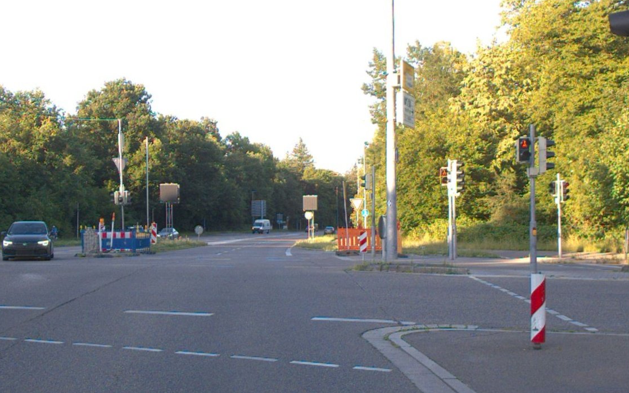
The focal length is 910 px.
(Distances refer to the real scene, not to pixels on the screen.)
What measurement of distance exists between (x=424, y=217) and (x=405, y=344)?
5269 centimetres

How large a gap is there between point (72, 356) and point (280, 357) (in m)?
2.24

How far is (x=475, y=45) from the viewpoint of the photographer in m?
67.8

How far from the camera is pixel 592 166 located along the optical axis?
44445mm

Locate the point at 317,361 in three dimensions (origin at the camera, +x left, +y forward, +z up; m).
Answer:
(-0.03, 9.33, -1.62)

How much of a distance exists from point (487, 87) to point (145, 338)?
57258 mm

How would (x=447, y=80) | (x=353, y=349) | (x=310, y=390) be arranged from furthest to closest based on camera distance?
(x=447, y=80), (x=353, y=349), (x=310, y=390)

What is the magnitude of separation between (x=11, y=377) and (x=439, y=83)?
70.7m

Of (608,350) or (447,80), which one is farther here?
(447,80)

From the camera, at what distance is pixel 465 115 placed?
63.8 metres

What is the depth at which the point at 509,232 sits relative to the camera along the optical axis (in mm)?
49817

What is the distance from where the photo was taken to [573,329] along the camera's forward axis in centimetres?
1198

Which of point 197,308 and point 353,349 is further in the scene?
point 197,308

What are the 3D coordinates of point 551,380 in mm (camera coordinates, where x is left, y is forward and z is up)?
(-2189, 8518, -1626)

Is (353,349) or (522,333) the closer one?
(353,349)

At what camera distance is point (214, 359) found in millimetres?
9359

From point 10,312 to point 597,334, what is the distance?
869 centimetres

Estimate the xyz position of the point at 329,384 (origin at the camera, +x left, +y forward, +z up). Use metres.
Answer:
(-0.13, 8.24, -1.63)

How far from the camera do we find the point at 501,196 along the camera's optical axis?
189ft

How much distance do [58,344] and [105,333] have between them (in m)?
0.96

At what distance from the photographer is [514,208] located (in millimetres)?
56495

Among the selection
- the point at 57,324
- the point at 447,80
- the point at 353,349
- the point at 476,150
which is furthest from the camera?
the point at 447,80

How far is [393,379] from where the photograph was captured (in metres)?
8.42
